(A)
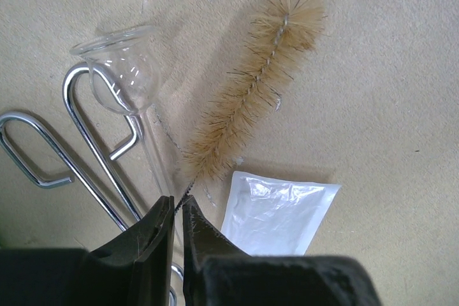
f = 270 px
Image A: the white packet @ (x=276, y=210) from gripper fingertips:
6.2 cm.
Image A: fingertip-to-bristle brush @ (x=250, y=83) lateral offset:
Right by 3.6 cm.
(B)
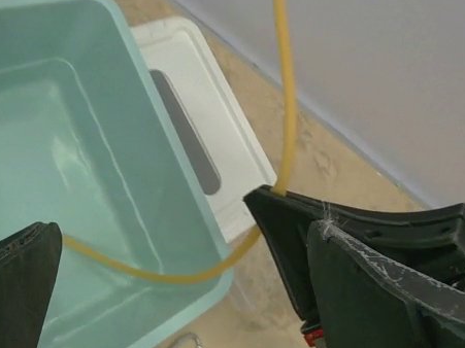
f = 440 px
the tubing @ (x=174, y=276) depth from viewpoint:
40.3 cm.
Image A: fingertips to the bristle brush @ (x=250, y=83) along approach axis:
3.4 cm.
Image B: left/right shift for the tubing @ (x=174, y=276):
Left by 2.0 cm.
